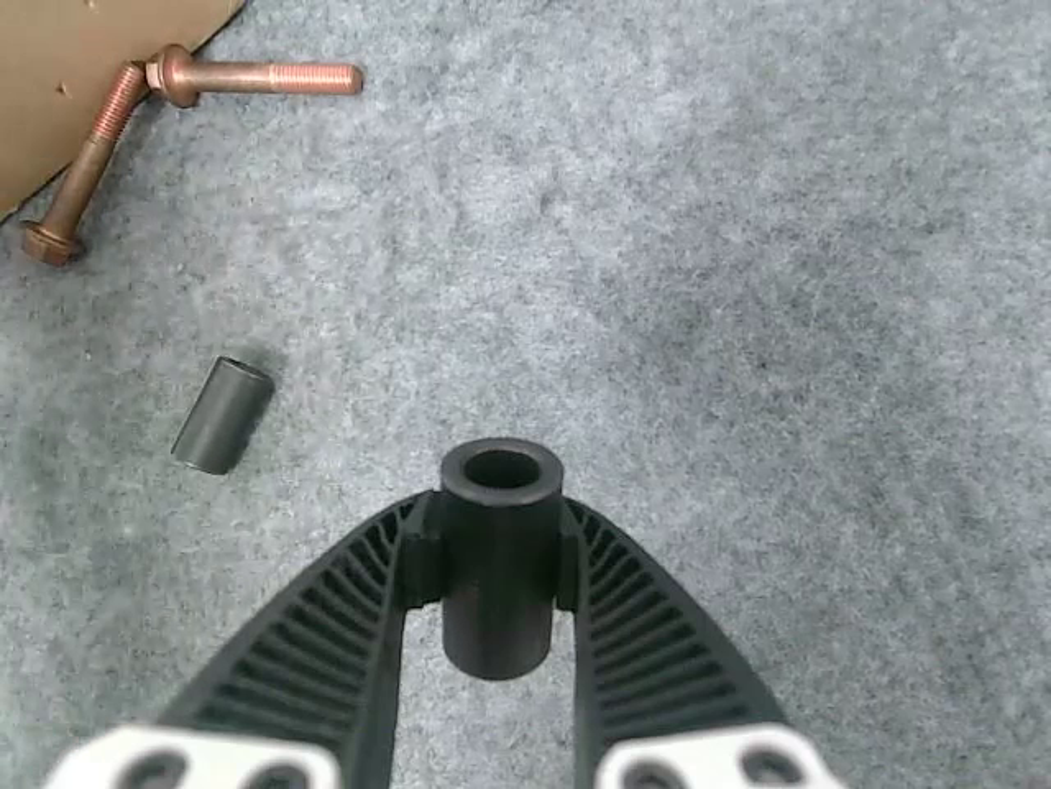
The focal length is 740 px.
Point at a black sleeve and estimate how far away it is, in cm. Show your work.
Pixel: (496, 612)
Endpoints: (482, 677), (502, 440)
Apparent size = sqrt((502 - 482)^2 + (677 - 440)^2) = 238 px
True size: about 4.3 cm
Distance from the camera = focal length * true size / apparent size = 740 * 4.3 / 238 = 13.4 cm
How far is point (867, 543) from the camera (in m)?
0.193
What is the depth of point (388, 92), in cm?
24.6
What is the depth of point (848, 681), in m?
0.191
